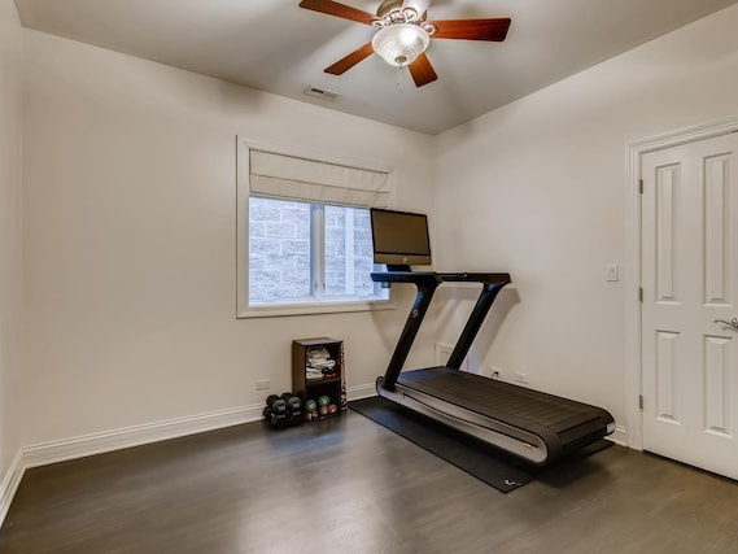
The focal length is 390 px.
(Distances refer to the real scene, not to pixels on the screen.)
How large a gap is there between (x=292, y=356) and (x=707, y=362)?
297 centimetres

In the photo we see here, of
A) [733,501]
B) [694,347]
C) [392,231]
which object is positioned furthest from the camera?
[392,231]

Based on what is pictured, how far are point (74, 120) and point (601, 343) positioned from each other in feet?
13.3

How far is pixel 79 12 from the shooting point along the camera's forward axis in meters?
2.36

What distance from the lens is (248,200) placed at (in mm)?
3298

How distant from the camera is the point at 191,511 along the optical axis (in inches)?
80.0

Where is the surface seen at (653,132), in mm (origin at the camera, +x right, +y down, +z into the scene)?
(1922, -974, 2704)

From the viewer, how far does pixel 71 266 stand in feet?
8.61

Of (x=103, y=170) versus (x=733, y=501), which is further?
(x=103, y=170)

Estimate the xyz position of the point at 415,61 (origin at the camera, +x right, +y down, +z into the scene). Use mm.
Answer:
(282, -1307, 2403)

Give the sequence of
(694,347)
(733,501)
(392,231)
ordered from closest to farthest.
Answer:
(733,501) < (694,347) < (392,231)

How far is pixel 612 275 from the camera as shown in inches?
115

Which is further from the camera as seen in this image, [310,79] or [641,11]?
[310,79]

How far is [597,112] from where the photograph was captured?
119 inches

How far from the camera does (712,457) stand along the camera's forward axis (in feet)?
8.02

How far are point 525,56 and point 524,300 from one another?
1.92 m

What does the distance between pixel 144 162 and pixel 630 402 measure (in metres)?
3.90

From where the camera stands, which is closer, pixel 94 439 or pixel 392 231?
pixel 94 439

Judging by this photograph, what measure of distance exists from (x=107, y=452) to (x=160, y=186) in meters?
1.91

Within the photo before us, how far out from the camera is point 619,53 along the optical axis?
2848 millimetres

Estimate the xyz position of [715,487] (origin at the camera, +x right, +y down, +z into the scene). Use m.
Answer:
(1.98, 1.20, 2.29)

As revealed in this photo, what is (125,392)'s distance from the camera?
279cm

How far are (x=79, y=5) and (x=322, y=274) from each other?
250 cm
